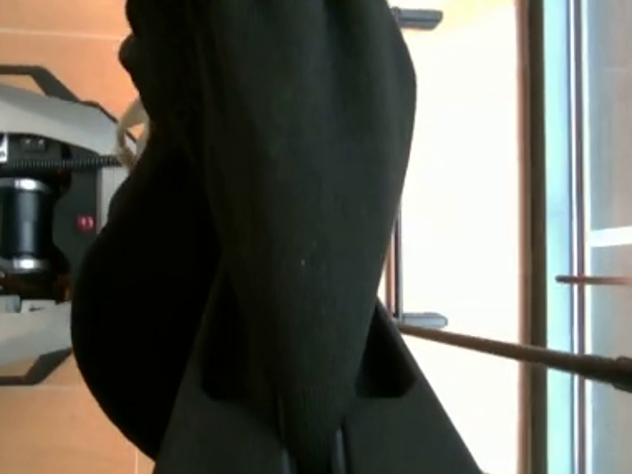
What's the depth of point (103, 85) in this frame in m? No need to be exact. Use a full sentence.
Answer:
Along the camera's viewing axis, point (103, 85) is 1.2 m out.
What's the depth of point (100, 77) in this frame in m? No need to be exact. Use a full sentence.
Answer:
Along the camera's viewing axis, point (100, 77) is 1.2 m out.
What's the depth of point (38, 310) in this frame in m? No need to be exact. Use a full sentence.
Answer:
Along the camera's viewing axis, point (38, 310) is 0.9 m out.
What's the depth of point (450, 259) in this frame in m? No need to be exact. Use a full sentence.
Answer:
Along the camera's viewing axis, point (450, 259) is 1.3 m out.
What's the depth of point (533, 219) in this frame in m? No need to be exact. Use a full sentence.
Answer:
Along the camera's viewing axis, point (533, 219) is 1.4 m out.
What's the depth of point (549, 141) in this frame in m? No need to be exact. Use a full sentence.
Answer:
Along the camera's viewing axis, point (549, 141) is 1.4 m out.
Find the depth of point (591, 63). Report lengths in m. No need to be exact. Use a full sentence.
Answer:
Relative to the camera, point (591, 63) sits at a depth of 1.4 m.
